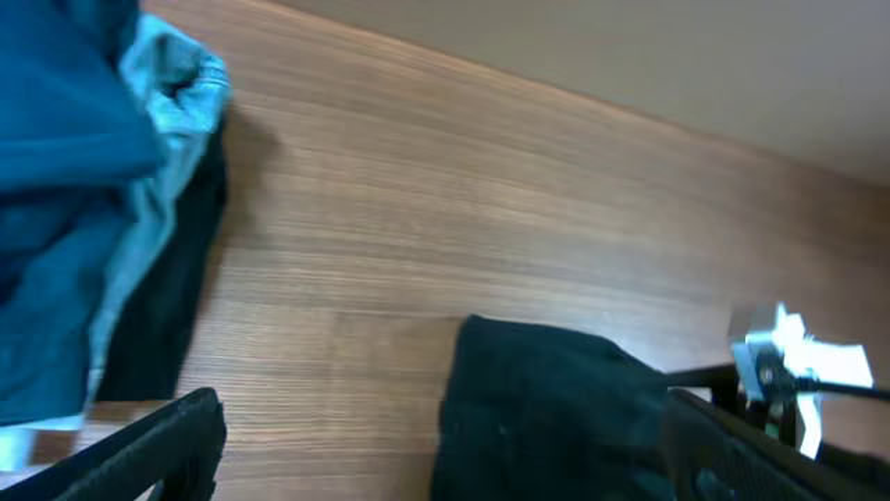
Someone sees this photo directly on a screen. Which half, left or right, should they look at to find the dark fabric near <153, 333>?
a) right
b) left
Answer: b
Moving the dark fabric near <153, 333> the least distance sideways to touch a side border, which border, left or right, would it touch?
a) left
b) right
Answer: a
